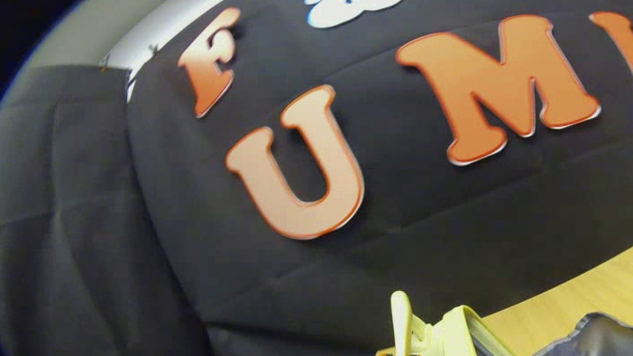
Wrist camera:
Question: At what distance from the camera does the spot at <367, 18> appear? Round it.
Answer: 20 in

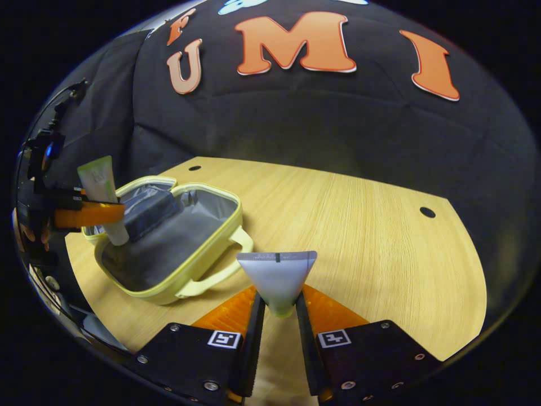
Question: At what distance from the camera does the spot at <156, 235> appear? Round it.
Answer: 13 in

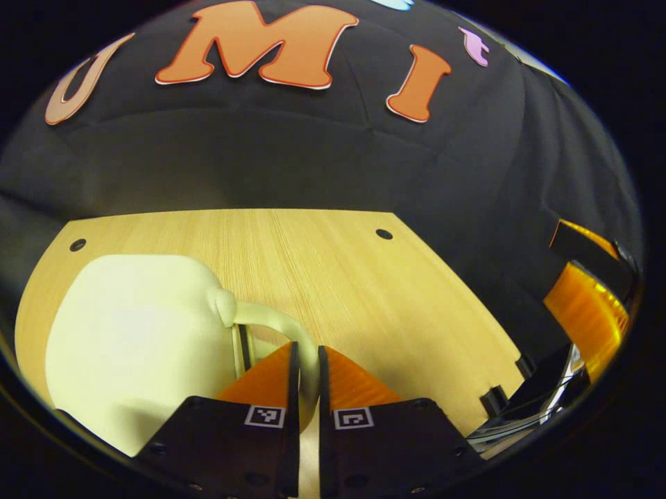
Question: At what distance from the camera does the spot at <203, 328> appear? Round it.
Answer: 5 in

